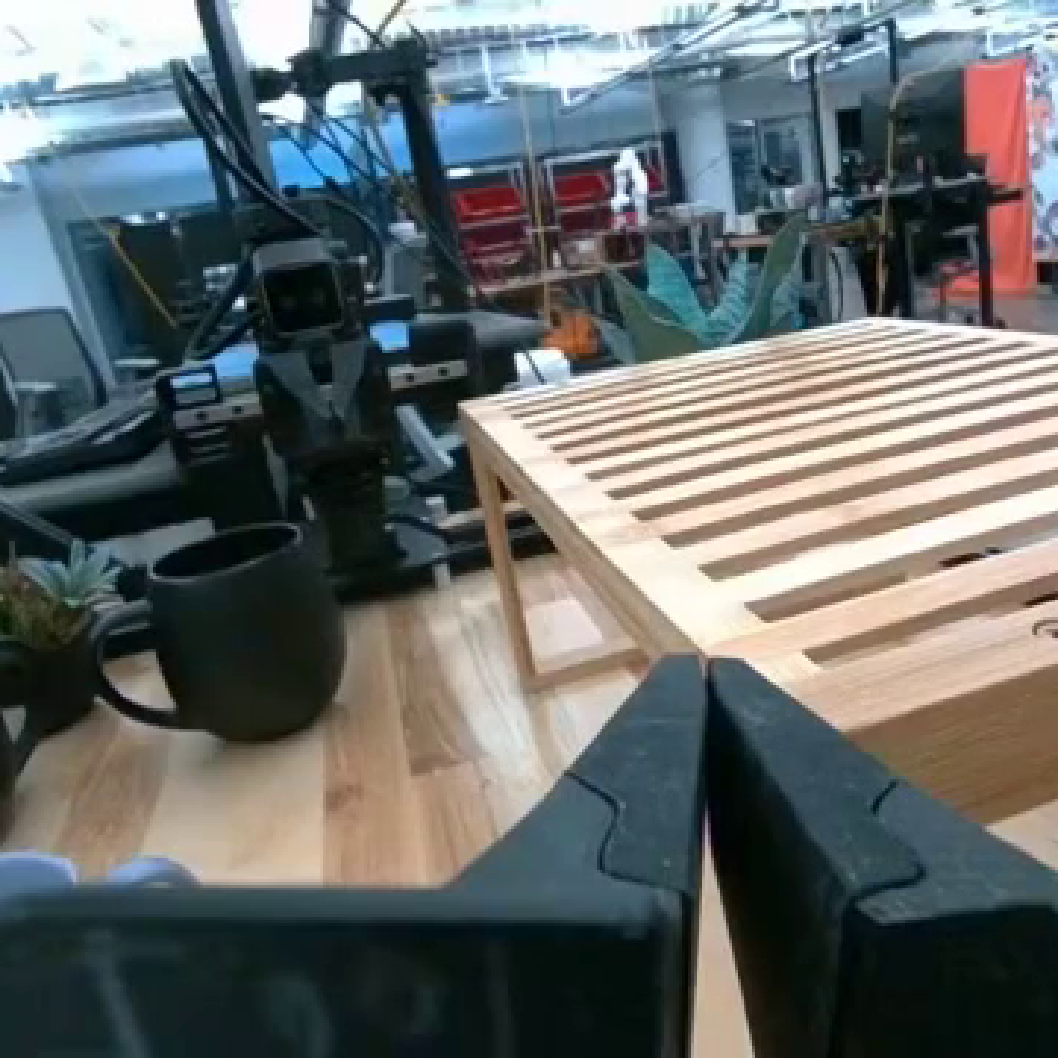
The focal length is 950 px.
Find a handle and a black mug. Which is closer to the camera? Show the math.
Handle: pixel (110, 692), depth ≈ 59.0 cm
Black mug: pixel (239, 606), depth ≈ 52.4 cm
Depths: 52.4 < 59.0
Answer: black mug
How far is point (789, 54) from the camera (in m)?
5.773
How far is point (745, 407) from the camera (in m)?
0.396
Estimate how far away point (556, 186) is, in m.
5.612
